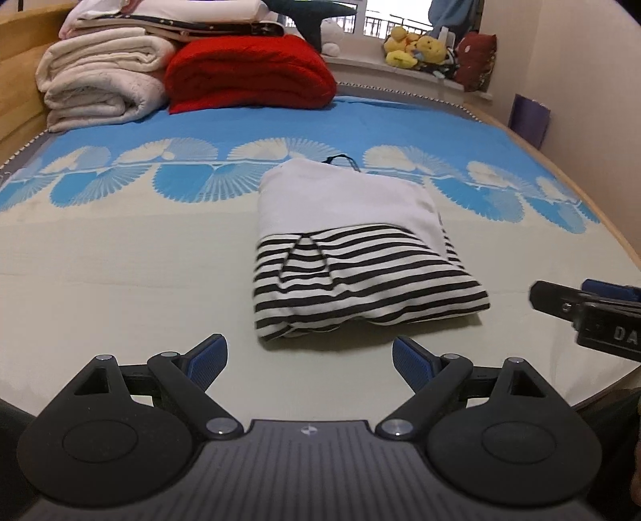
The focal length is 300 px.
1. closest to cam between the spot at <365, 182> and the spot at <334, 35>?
The closer one is the spot at <365, 182>.
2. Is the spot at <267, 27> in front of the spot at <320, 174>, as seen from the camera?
No.
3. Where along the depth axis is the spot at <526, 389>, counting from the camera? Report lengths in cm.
Roughly 7.2 cm from the viewpoint.
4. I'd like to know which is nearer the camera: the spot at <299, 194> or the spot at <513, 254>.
Looks like the spot at <299, 194>.
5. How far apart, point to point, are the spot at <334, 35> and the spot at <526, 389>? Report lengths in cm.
About 163.3 cm apart.
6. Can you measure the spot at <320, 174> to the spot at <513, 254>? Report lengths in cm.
My estimate is 39.4 cm.
